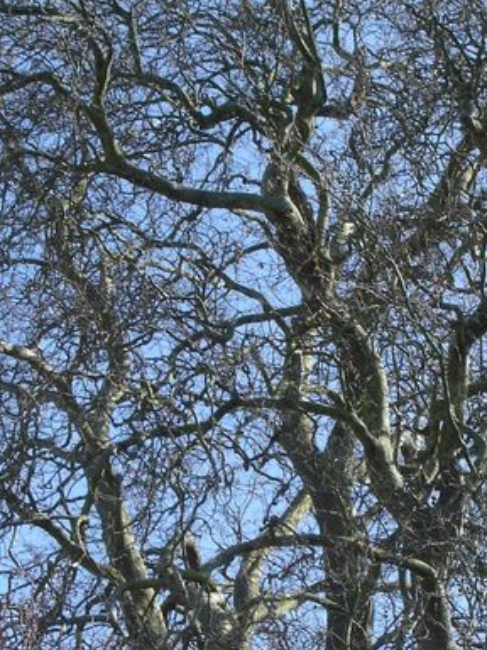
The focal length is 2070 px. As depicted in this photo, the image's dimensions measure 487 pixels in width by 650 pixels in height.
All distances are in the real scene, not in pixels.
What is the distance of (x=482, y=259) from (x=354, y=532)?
1.45 m

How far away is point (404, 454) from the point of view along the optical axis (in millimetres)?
10855

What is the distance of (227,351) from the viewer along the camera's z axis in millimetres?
9526

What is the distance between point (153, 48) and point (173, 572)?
2875 millimetres

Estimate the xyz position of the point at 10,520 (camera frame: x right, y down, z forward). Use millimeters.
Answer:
(-1119, 939, 9952)

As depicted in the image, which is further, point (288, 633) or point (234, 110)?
point (234, 110)

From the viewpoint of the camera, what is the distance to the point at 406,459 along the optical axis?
10814 mm

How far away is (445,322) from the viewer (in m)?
9.50

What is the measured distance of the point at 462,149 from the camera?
996 centimetres

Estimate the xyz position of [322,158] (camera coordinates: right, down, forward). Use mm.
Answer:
(391, -825, 10374)

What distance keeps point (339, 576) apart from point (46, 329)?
1.89m

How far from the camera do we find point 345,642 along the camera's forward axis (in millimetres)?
8981

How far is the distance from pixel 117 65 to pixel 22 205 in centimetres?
91

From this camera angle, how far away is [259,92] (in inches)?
419

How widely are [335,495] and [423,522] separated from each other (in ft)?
2.13

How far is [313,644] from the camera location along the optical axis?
9.28 meters

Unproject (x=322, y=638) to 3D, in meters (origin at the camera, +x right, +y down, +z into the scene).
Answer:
(0.35, 1.41, 9.23)

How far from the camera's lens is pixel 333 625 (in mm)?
9444

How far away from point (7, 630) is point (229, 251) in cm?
275
